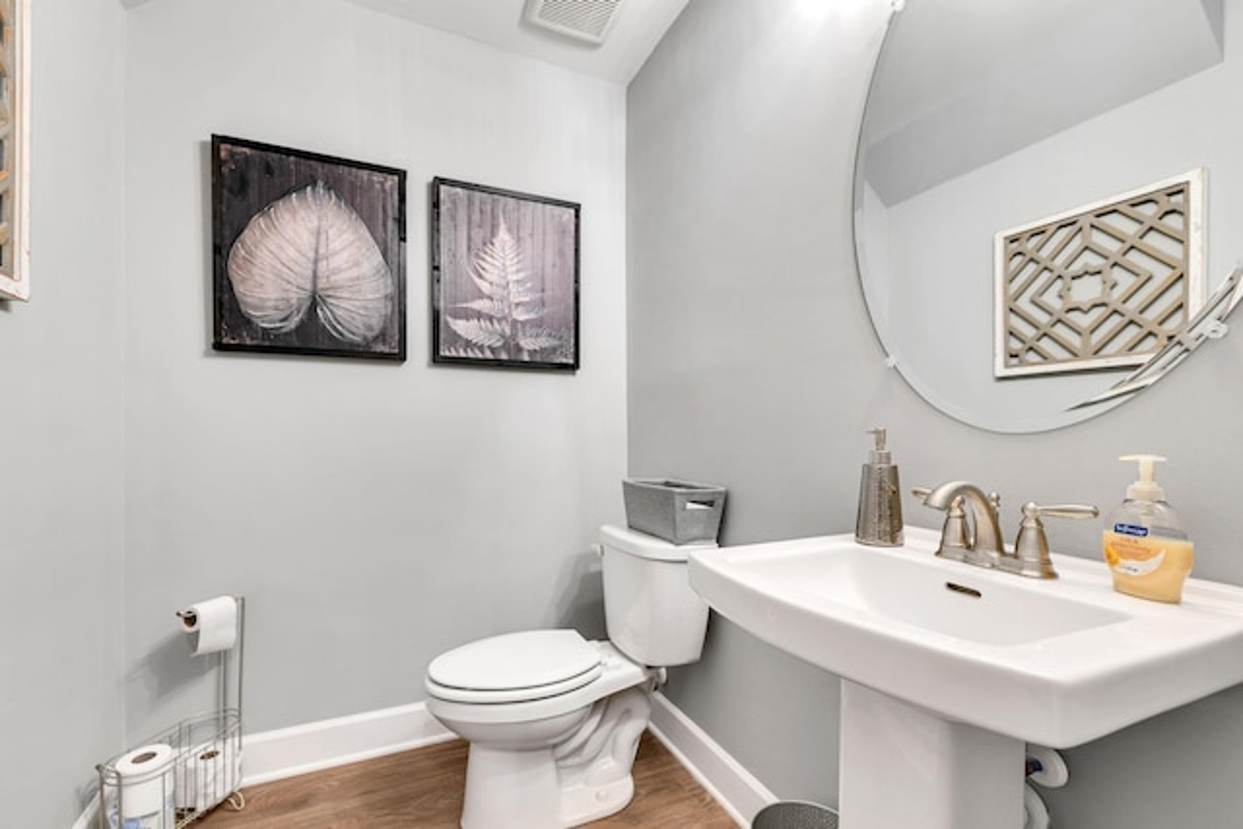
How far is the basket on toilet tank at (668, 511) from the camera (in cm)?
156.9
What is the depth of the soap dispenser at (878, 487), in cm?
102.1
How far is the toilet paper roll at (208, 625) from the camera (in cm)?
147.5
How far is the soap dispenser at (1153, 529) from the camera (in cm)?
67.5
